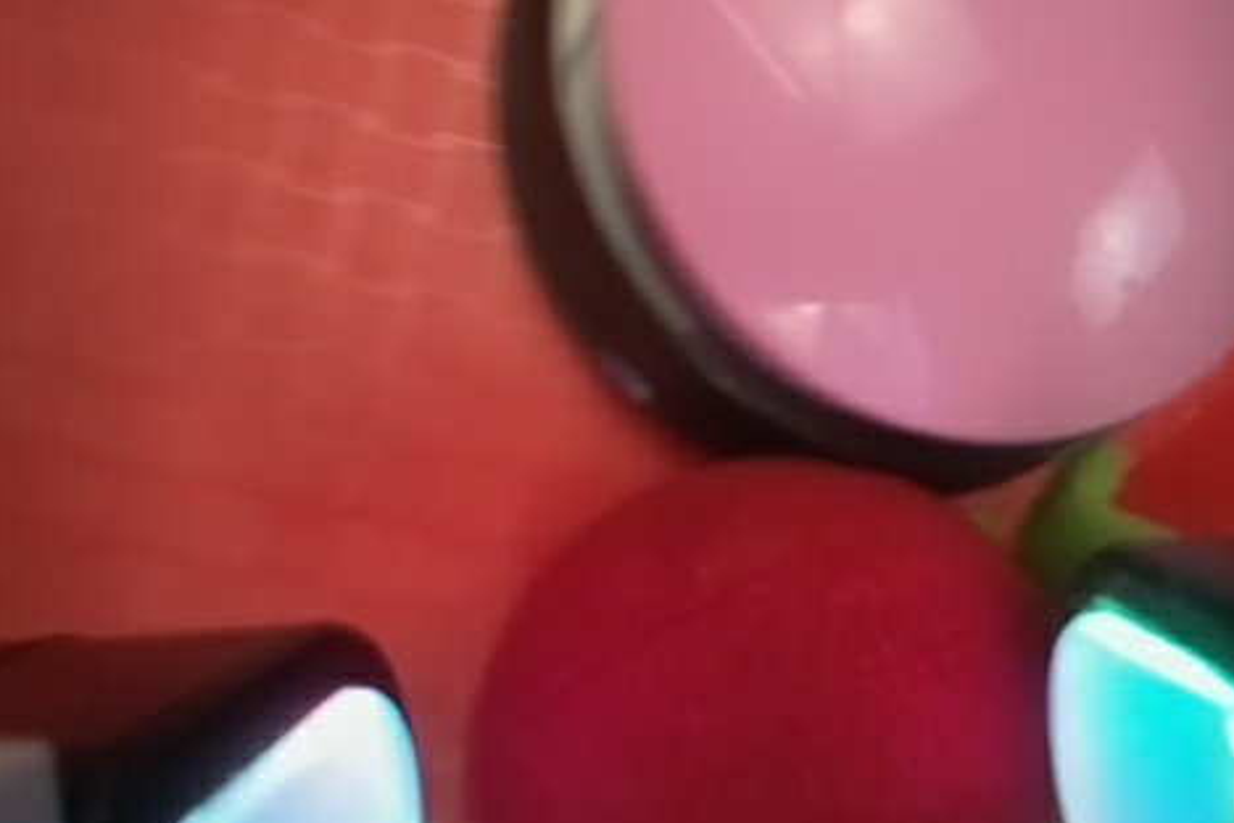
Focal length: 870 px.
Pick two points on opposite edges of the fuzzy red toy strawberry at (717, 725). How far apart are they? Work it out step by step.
Actual span ≈ 4.7 cm
Edge pixels: (475, 725), (1042, 725)
Apparent span = 1042 − 475 = 567 px
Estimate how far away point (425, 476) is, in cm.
9.5
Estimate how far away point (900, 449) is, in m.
0.078
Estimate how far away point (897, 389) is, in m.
0.073
